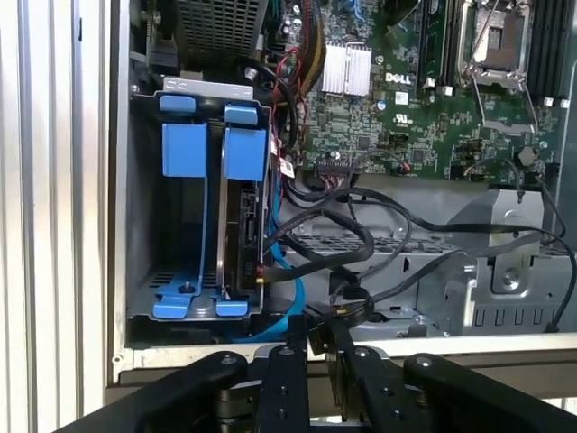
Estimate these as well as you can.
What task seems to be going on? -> Working inside an open computer
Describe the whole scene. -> An open computer case holds a green circuit board at the upper right and a drive bay with blue plastic parts on the left. Black cables and a blue cable run through the middle of the case. A black gripper is at the bottom, and a ridged, light-coloured surface is visible along the left edge.
Q: distance between the point at pixel 246,231 and point 207,165? No need to be exact. -> 4 centimeters.
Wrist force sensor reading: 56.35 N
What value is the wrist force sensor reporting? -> The wrist force sensor reports 56.35 N.
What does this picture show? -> It shows the inside of an open desktop computer case, with a black robotic gripper reaching in from the bottom edge.
